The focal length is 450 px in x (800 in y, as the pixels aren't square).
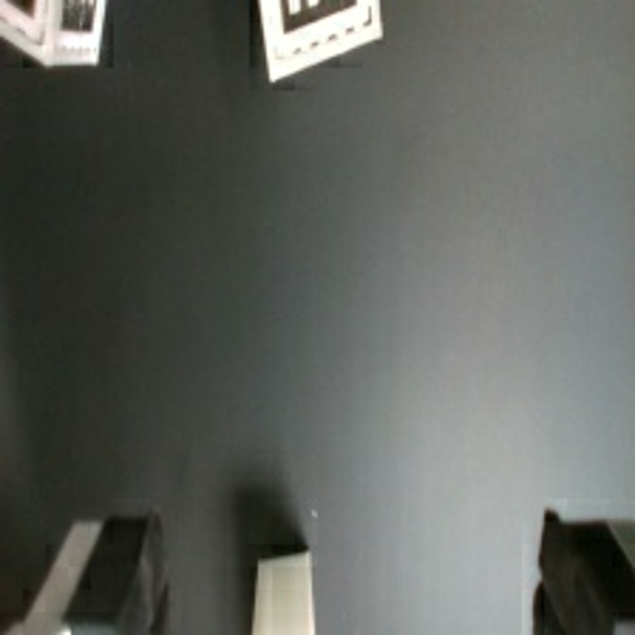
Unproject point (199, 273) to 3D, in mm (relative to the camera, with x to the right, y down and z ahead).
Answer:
(-43, -8, 157)

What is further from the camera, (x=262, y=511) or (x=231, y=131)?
(x=262, y=511)

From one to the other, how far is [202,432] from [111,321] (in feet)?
0.127

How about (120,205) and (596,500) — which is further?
(596,500)

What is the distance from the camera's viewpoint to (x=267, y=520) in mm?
175

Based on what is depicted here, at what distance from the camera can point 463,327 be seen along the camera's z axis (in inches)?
6.50

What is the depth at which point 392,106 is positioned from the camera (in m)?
0.151

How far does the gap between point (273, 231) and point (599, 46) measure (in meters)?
0.115

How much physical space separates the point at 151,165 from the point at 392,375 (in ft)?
0.310

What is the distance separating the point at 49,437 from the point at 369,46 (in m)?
0.139

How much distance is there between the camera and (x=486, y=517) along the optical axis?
17.9cm

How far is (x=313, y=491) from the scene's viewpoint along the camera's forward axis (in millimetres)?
174

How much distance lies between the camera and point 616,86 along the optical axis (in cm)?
15.3

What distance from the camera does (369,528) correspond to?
17.8 cm

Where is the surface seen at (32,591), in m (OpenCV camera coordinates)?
(-0.113, 0.061, 0.176)

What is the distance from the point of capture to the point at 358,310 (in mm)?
162

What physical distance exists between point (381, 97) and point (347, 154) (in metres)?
0.015

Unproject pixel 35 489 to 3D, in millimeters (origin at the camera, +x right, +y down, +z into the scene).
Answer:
(-108, 37, 169)

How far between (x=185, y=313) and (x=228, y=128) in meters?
0.040

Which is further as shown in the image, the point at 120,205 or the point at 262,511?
the point at 262,511

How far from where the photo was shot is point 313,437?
17.0 cm
